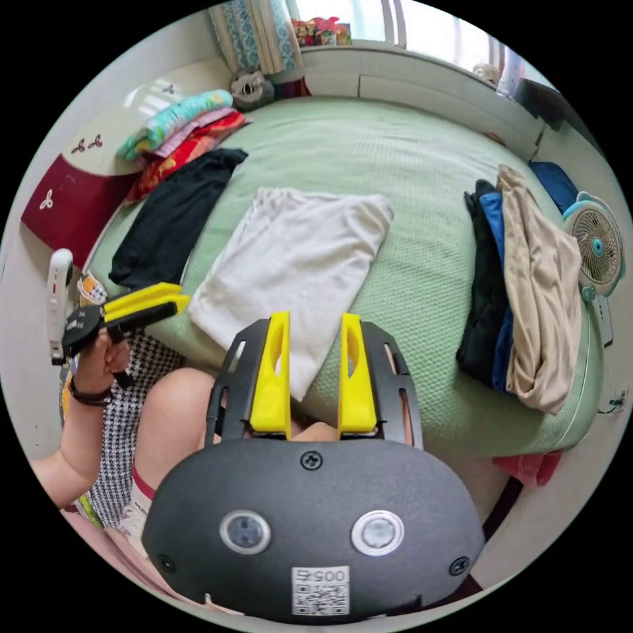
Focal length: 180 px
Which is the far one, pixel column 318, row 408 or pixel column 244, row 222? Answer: pixel column 244, row 222
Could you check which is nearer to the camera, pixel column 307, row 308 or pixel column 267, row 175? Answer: pixel column 307, row 308
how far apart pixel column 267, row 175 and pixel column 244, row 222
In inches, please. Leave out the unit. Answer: 6.5
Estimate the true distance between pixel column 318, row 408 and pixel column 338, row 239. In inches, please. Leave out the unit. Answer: 10.9
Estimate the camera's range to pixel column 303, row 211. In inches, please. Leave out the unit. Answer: 12.7
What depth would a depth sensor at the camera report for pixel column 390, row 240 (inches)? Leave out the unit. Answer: 11.1
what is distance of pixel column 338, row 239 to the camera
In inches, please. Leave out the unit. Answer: 11.7
